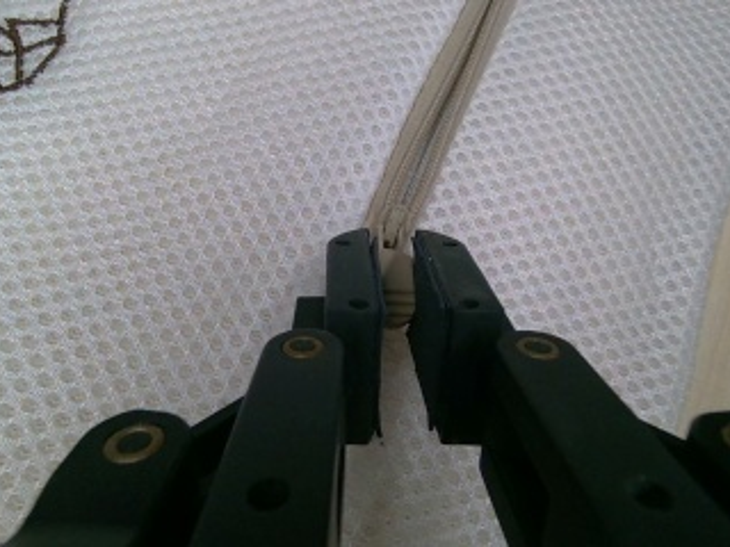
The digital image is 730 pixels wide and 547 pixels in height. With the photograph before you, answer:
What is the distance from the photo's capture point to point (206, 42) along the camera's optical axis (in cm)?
12.5

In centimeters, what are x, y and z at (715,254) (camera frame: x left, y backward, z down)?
(-9.1, -12.9, -0.5)

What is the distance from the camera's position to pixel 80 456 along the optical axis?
0.180 ft

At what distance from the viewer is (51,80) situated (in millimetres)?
118

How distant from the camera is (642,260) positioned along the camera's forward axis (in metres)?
0.13

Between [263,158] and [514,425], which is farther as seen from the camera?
[263,158]

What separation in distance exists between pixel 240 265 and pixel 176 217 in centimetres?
1.9

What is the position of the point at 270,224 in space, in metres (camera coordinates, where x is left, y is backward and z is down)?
(0.022, -0.117, -0.012)

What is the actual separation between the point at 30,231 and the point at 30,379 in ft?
0.11

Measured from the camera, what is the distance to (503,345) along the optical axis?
2.80 inches

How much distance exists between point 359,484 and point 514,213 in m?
0.07

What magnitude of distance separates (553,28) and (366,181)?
7.2 cm

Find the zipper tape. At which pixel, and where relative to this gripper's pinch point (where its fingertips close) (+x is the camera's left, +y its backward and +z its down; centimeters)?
[445,126], offset (-1.3, -1.3, -4.5)

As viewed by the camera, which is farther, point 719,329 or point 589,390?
point 719,329

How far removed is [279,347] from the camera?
6.9cm

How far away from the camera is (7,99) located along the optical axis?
11.6 centimetres

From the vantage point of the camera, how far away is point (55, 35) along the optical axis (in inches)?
4.76

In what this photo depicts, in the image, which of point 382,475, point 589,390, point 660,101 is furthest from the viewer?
point 660,101
